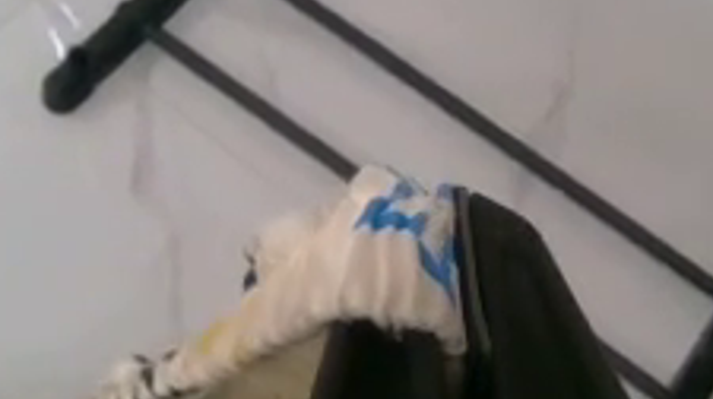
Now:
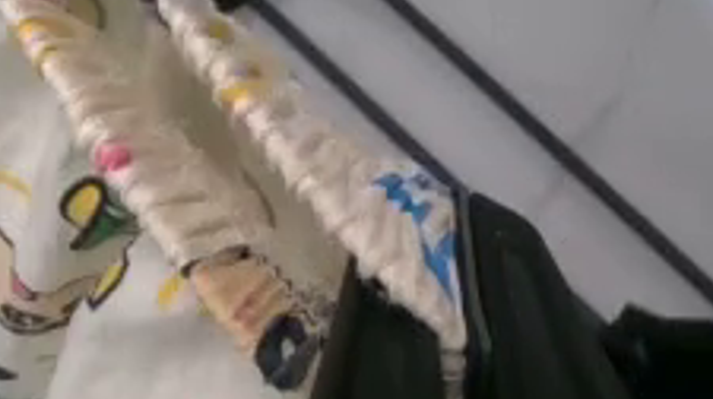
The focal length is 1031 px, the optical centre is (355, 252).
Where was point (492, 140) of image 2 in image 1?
[447, 147]
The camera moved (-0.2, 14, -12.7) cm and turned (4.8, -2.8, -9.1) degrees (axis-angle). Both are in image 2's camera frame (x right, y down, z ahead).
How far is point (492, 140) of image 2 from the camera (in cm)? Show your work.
In image 1: (447, 147)
Lens distortion: small
Corrected for the turn = (447, 147) rotated by (-4.8, 2.8, 9.1) degrees = (506, 253)
Shift in y = 253 - 140 = 113 px
Pixels from centre = 253 - 252 = 1 px
Depth = (focal length * move down - pixels from centre * move ahead) / shift = (1031 * 14 - 1 * (-12.7)) / 113 = (14434 - (-12.7)) / 113 = 14446.7 / 113 = 127.8 cm
